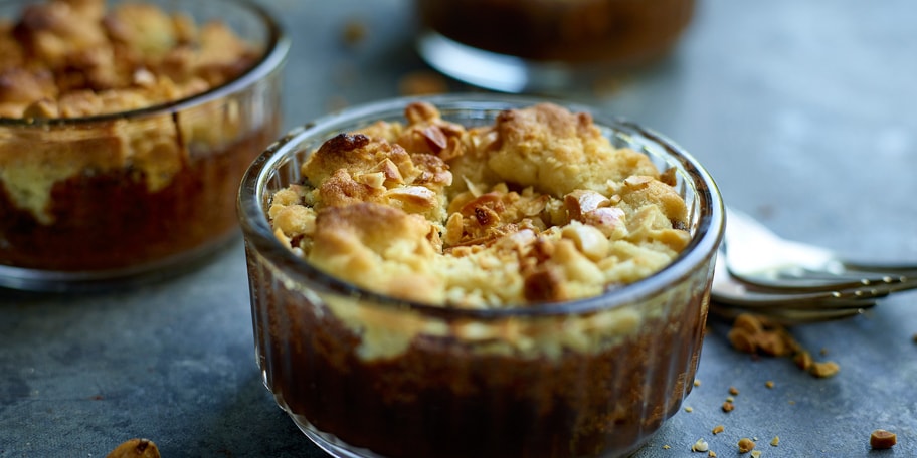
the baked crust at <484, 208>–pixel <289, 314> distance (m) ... 0.047
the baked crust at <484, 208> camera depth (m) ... 0.280
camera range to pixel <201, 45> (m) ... 0.369
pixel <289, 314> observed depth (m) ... 0.256
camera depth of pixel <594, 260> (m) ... 0.259
